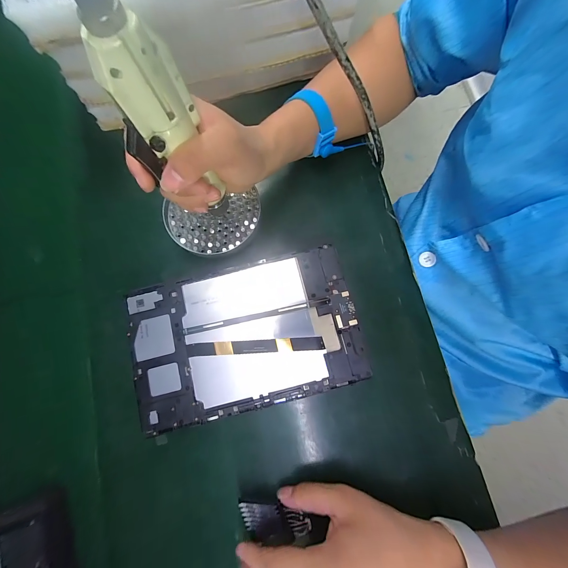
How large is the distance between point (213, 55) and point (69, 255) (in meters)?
0.301

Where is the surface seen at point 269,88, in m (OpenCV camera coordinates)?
(-0.021, -0.272, 0.373)

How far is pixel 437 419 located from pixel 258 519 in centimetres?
20.8

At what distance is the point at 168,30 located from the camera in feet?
0.921

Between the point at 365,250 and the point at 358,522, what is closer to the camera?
the point at 358,522

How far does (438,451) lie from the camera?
286 millimetres

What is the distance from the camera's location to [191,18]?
10.91 inches

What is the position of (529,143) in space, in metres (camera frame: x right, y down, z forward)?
(0.176, -0.100, 0.192)

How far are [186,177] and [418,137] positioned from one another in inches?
47.66

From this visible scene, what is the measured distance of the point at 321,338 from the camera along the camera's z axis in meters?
0.285

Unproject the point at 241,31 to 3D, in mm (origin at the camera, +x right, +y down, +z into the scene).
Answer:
(-47, -282, 300)

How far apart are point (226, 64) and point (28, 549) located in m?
0.554

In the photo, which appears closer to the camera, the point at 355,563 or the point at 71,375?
the point at 355,563

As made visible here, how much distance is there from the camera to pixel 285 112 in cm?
27.1

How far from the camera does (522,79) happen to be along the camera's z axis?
0.620ft

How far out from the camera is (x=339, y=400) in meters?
0.296

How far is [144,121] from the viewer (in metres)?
0.169

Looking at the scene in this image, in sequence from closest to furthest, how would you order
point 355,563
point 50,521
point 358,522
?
point 355,563 → point 358,522 → point 50,521

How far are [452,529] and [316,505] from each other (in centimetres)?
11.4

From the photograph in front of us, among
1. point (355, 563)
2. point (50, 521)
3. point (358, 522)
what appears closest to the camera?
point (355, 563)

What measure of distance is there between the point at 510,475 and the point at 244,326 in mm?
1262

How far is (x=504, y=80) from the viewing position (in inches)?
7.82

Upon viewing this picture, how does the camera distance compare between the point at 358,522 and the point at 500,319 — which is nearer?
the point at 358,522
